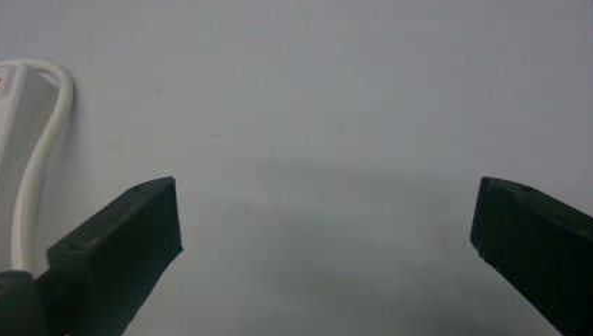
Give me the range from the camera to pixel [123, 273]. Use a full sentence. Pixel [123, 273] has a depth from the camera of 0.068 metres.
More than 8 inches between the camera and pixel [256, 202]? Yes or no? no
